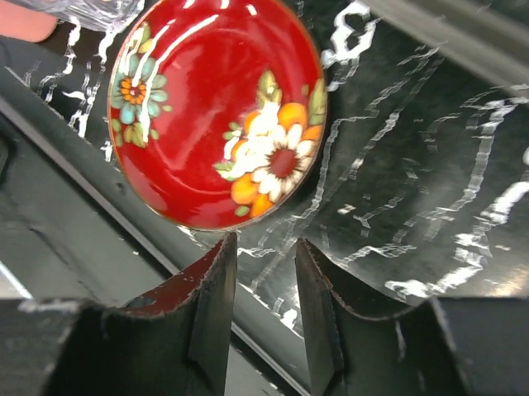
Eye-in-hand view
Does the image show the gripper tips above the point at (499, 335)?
Yes.
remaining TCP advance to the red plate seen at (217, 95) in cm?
11cm.
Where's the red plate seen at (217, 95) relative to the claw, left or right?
Left.
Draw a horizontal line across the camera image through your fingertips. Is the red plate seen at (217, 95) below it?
No.
